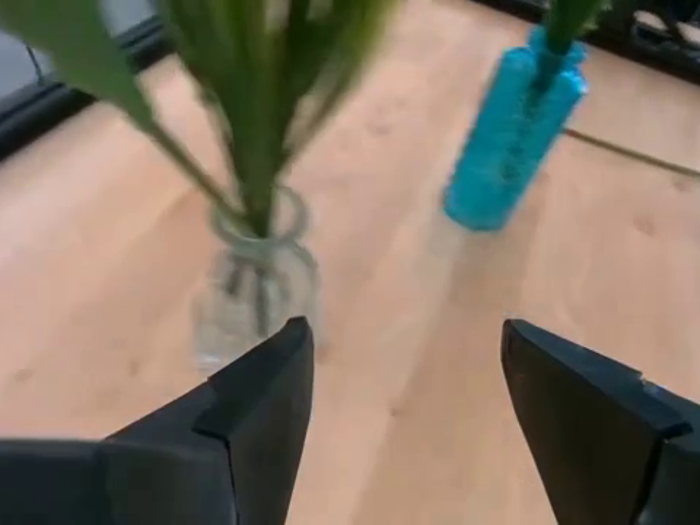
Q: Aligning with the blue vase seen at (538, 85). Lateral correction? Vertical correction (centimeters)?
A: right by 8.7 centimetres, up by 6.1 centimetres
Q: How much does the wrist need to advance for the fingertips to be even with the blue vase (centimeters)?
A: 18.8 centimetres
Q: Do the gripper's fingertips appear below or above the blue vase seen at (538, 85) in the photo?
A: below
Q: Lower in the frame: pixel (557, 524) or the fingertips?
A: pixel (557, 524)
